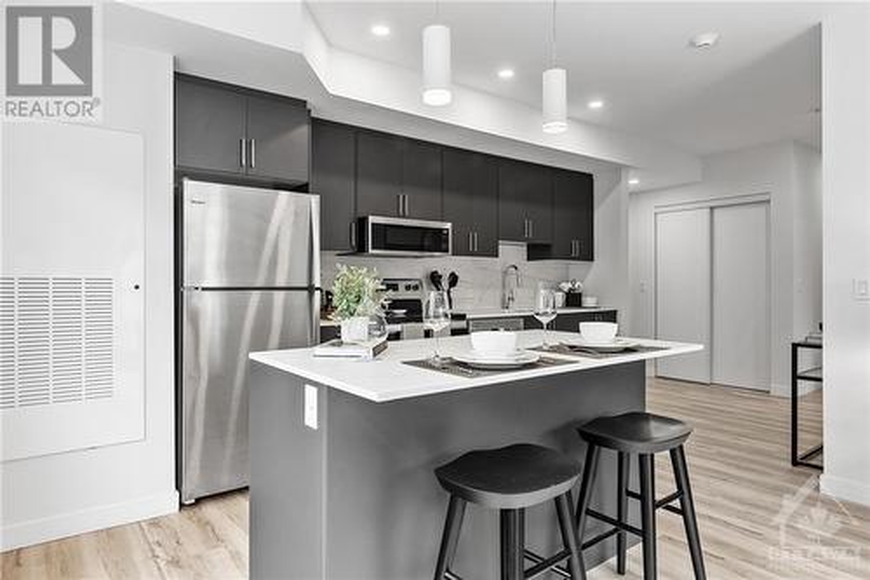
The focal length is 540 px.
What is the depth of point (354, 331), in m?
1.86
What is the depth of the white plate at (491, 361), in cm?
162.8
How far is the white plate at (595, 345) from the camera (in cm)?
207.1
